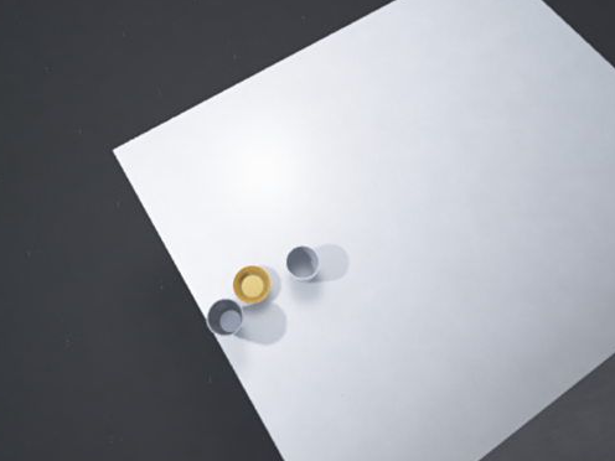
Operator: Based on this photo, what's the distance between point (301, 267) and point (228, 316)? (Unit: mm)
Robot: ~196 millimeters
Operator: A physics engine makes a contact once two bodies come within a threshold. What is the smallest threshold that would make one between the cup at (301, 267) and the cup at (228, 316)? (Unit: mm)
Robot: ~124 millimeters
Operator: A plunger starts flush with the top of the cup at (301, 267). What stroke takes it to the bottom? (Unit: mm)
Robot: ~62 millimeters
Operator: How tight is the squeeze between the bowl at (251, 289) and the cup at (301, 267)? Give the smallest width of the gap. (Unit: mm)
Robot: ~40 millimeters
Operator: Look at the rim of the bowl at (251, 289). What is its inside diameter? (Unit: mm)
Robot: ~82 millimeters
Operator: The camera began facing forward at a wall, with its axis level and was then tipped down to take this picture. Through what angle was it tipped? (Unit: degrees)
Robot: ~74°
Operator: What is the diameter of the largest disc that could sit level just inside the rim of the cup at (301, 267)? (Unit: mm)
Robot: ~70 millimeters
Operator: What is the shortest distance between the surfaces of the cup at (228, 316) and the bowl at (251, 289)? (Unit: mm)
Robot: ~18 millimeters
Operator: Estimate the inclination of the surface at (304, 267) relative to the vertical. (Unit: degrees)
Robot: ~90°
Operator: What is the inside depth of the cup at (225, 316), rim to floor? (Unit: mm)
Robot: ~97 millimeters
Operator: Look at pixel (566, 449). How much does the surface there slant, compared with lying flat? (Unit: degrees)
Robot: ~90°
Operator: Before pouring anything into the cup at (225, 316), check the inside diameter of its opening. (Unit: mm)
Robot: ~70 millimeters
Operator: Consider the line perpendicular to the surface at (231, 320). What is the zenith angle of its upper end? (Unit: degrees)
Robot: ~1°
